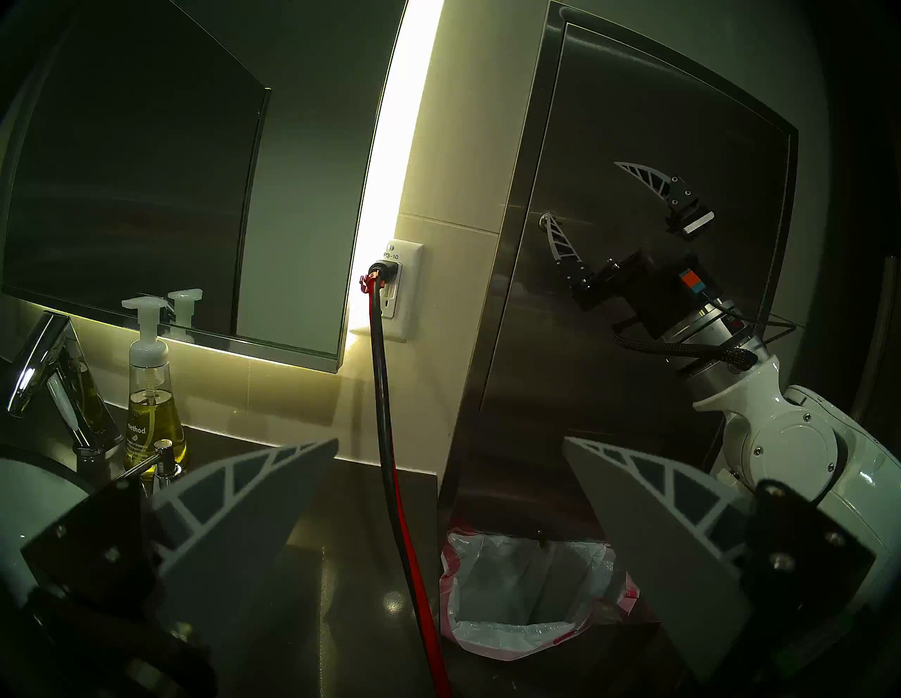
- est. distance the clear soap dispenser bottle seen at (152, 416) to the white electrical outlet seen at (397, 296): 319 mm.
